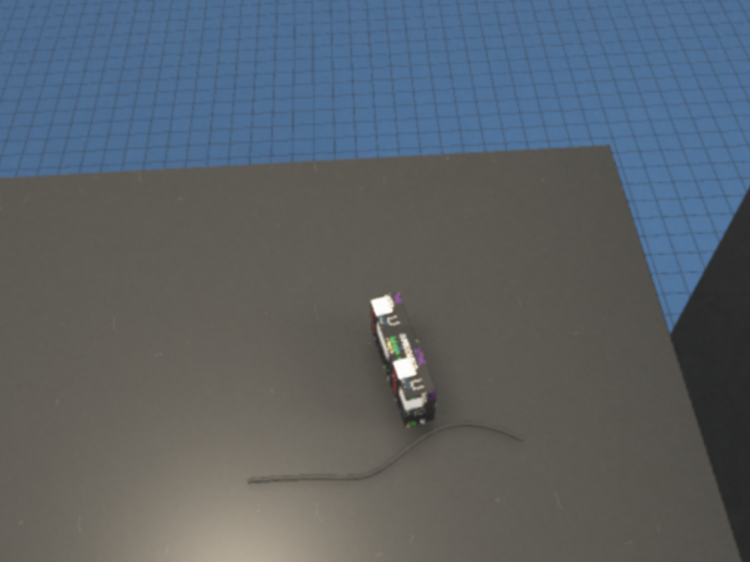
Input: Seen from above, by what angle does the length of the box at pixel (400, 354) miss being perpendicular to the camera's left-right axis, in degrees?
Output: 15
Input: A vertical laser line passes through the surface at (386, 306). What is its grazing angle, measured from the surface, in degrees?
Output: 90
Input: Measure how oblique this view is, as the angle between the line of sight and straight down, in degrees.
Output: 36
